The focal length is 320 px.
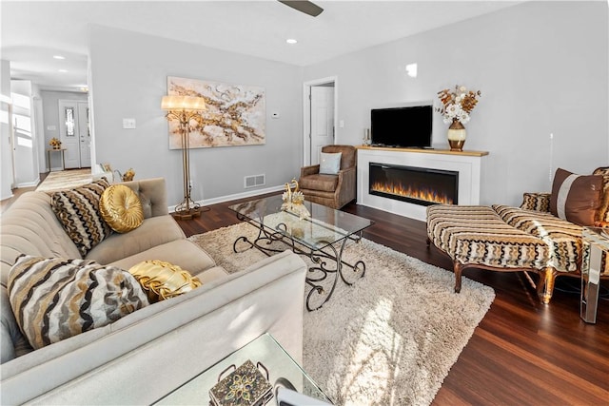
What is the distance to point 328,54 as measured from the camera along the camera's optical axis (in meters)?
5.25

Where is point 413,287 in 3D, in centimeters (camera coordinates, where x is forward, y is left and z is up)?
(245, -83, -64)

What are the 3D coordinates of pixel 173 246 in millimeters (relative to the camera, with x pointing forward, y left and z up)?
(2104, 854, -286)

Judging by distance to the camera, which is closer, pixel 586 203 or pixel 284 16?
pixel 586 203

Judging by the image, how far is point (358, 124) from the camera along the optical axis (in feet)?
17.2

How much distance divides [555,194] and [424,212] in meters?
1.61

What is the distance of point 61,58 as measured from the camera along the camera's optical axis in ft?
18.0

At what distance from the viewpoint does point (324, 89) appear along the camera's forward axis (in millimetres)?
6168

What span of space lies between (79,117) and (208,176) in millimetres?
7846

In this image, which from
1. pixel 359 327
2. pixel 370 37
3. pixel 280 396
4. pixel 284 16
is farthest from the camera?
pixel 370 37

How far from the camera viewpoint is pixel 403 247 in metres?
3.32

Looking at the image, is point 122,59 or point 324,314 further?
point 122,59

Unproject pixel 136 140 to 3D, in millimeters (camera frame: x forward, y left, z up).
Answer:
(4355, 2270, 849)

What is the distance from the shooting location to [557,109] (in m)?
3.20

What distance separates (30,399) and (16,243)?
2.92 ft

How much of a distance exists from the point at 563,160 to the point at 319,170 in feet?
10.2

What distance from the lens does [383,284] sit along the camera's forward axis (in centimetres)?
250

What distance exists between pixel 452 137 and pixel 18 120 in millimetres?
8891

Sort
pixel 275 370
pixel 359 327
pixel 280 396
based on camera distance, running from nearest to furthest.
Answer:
pixel 280 396, pixel 275 370, pixel 359 327

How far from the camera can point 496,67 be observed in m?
3.58

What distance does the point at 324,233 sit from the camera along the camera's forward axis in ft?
8.37

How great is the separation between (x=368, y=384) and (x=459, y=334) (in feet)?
2.36

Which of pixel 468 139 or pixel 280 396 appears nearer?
pixel 280 396
